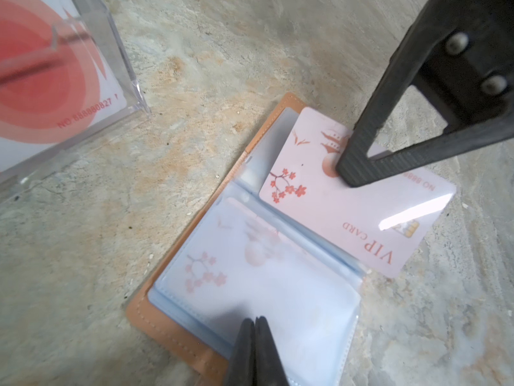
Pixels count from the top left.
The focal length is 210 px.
Question: Along the viewing direction, how far away is the pink VIP credit card? In centimetres, please. Number only.
Answer: 11.2

Question: What is the lateral distance, with direction, from the gripper tips to the pink VIP credit card? In centimetres, please.
Answer: right: 5.3

Question: In the wrist cam, what up/down offset separates the end effector's pointing axis from the pink VIP credit card? In centimetres, please.
Answer: up: 3.5

